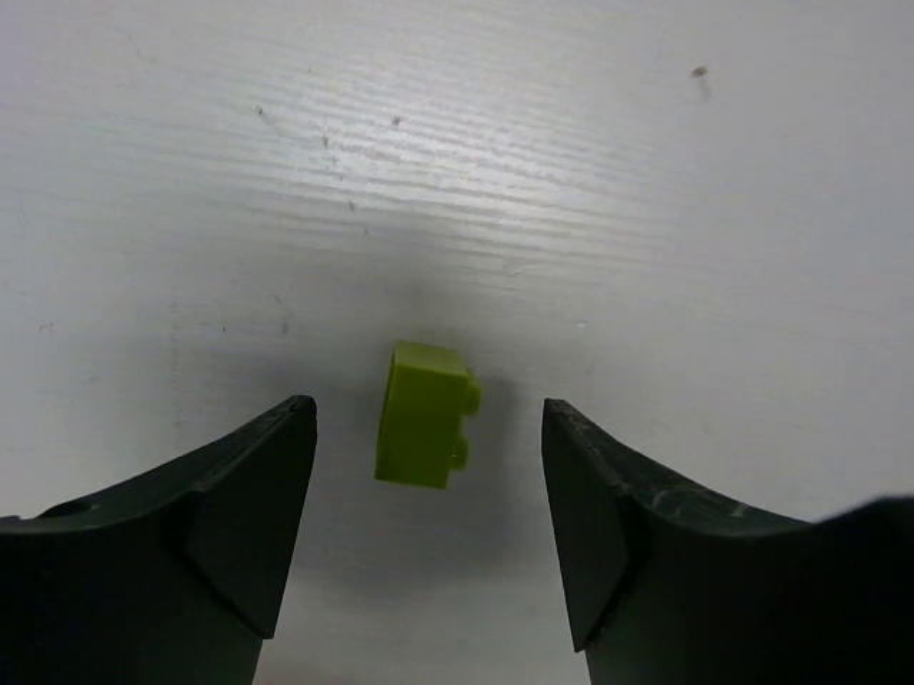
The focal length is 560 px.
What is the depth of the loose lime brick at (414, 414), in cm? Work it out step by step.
Actual span ≈ 2.1 cm
Edges: (381, 408), (463, 423)
Apparent span = √((463 - 381)² + (423 - 408)²) = 83 px
Distance = focal length × actual span / apparent span = 560 × 2.1 / 83 = 14.2 cm
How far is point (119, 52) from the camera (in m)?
0.15
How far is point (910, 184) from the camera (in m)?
0.17
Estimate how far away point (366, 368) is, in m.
0.17
